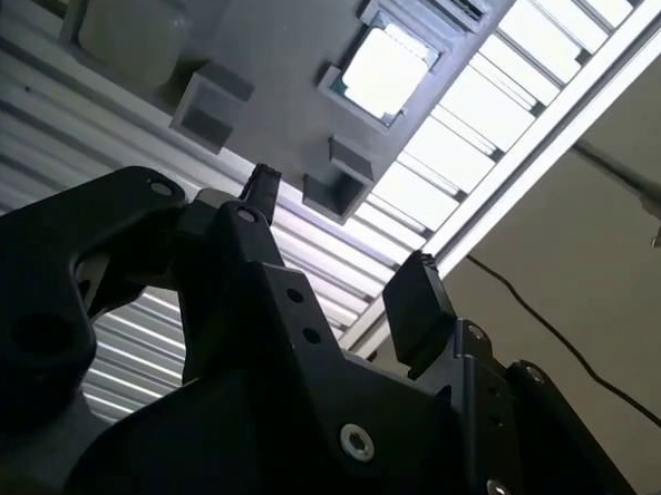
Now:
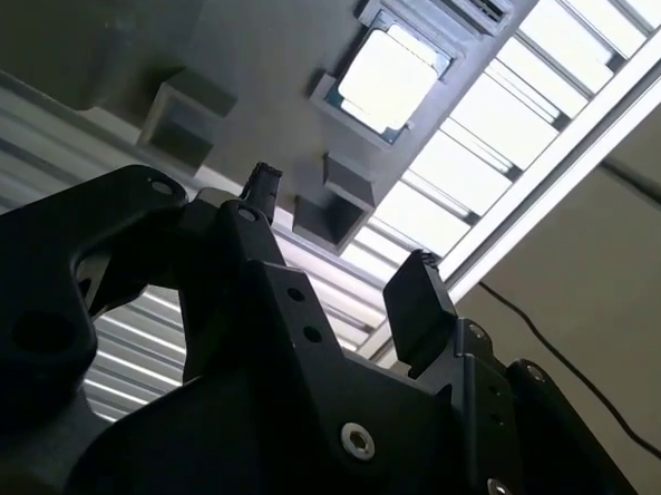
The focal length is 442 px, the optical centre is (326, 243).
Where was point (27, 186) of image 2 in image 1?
[67, 166]
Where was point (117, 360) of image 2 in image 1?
[140, 328]
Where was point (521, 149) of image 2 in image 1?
[502, 133]
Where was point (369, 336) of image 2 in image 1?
[369, 305]
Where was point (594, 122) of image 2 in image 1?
[566, 109]
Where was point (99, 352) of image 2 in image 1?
[124, 320]
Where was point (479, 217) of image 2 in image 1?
[467, 195]
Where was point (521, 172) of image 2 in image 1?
[503, 154]
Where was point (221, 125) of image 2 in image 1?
[243, 109]
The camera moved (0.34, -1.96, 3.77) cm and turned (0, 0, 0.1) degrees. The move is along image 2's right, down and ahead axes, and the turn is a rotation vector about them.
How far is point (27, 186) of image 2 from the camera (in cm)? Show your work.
In image 1: (67, 166)
Lens distortion: small
With the camera's turn undone = (67, 166) rotated by (0, 0, -0.1) degrees = (67, 166)
Shift in x = 67 − 27 = 40 px
Pixels from centre = 67 − 326 = -259 px
Depth = (focal length × move right − pixels from centre × move ahead) ÷ shift = (442 × 0.34 − (-259) × 3.77) ÷ 40 = (150.28 − (-976.43)) ÷ 40 = 1126.71 ÷ 40 = 28.2 cm
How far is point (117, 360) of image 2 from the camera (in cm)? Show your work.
In image 1: (140, 328)
Lens distortion: small
With the camera's turn undone = (140, 328) rotated by (0, 0, -0.1) degrees = (140, 328)
Shift in y = 328 − 360 = -32 px
Pixels from centre = 328 − 243 = 85 px
Depth = (focal length × move down − pixels from centre × move ahead) ÷ shift = (442 × (-1.96) − 85 × 3.77) ÷ (-32) = (-866.32 − 320.45) ÷ (-32) = -1186.77 ÷ (-32) = 37.1 cm
